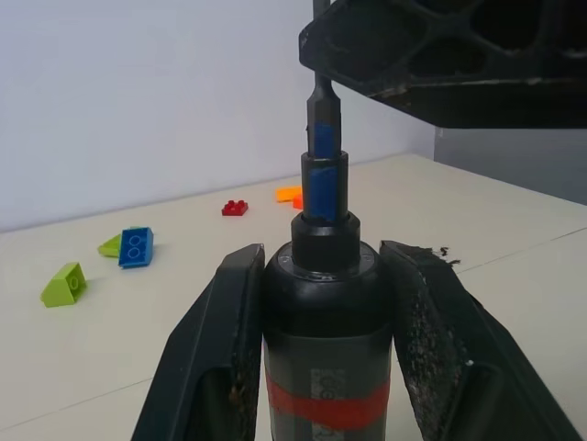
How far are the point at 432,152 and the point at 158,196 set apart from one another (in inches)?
22.24

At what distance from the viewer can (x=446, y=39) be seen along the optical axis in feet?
0.183

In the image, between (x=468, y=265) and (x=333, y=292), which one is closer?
(x=333, y=292)

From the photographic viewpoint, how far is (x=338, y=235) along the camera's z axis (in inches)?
3.15

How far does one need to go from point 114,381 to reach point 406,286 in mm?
256

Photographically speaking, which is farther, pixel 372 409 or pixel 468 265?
pixel 468 265

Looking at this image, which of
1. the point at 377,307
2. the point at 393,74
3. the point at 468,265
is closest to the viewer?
the point at 393,74

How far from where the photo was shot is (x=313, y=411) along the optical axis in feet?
0.281

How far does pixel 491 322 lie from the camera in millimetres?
63

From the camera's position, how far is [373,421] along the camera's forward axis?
9.0cm

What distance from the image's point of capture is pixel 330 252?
3.18 inches

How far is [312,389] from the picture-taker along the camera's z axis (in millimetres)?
84

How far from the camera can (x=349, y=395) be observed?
0.274ft

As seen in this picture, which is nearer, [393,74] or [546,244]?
[393,74]

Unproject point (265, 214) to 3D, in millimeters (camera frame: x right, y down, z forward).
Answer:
(-39, -13, 525)

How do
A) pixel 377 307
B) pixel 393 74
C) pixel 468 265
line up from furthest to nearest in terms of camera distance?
pixel 468 265 > pixel 377 307 > pixel 393 74

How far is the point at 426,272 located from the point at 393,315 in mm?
17

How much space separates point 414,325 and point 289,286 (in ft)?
0.091

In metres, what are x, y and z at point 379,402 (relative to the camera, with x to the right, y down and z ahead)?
(0.022, 0.045, 0.090)

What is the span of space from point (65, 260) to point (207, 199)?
0.229m

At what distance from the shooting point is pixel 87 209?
1.876 feet

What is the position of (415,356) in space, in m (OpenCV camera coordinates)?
(0.025, 0.027, 0.074)

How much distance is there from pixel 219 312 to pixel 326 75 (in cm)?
5.0
